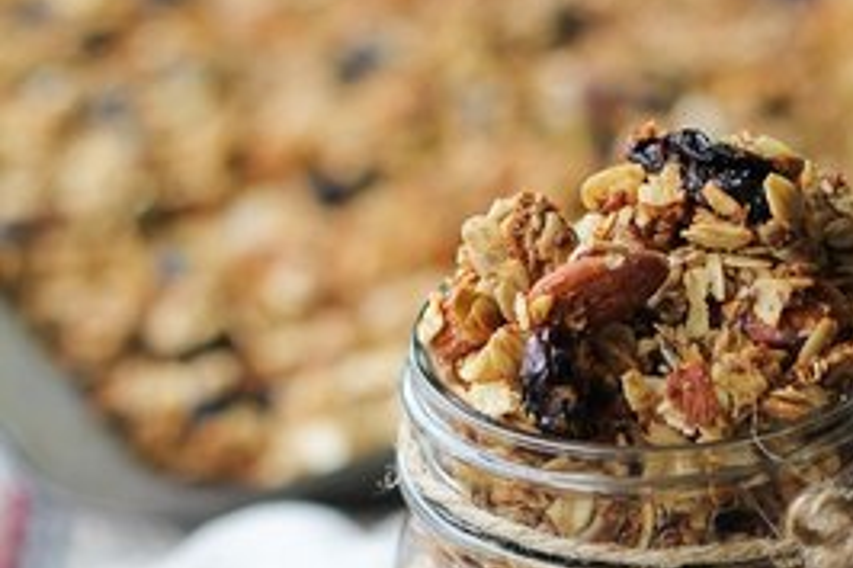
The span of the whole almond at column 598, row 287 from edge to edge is 0.010 m.
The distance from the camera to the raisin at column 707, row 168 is 0.537 m.
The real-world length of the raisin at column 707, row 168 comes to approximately 0.019 m.
